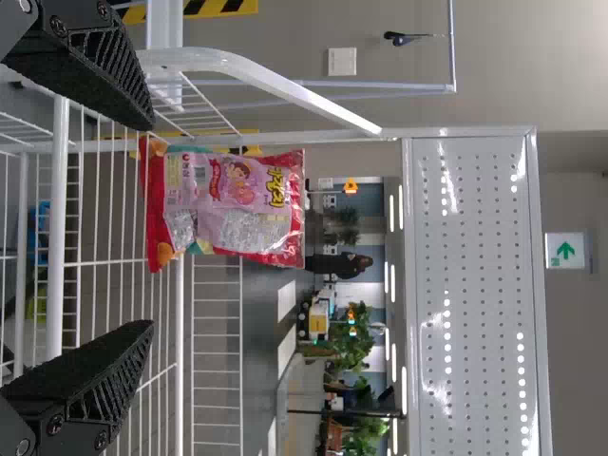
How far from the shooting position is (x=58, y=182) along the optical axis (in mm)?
332

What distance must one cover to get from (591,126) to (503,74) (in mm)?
394

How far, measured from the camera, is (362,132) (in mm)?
553

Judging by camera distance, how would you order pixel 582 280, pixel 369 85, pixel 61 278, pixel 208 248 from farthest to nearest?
pixel 582 280 → pixel 369 85 → pixel 208 248 → pixel 61 278

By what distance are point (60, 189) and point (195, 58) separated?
0.553ft

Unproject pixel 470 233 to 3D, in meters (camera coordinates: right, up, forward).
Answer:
(0.240, -0.013, 0.534)

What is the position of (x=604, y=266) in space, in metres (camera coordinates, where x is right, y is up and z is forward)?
(1.777, -0.249, 2.178)

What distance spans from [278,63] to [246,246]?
1.35 meters

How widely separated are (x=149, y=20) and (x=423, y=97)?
1093 millimetres

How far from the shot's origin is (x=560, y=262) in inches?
91.00

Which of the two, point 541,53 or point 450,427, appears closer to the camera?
point 450,427

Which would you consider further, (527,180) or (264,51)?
(264,51)

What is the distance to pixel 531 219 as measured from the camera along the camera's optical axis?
0.53 metres

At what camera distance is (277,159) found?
0.56m

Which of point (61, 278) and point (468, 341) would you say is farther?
point (468, 341)

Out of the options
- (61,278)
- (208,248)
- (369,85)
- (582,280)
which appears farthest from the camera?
(582,280)

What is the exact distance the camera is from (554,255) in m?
2.32

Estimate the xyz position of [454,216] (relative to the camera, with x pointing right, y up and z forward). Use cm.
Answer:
(21.8, 1.2, 53.7)

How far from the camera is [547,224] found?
2.31 metres

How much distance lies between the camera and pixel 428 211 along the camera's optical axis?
540 millimetres

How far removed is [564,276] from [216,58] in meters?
2.67

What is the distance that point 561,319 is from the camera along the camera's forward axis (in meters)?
2.32

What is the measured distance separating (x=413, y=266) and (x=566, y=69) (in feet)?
4.78
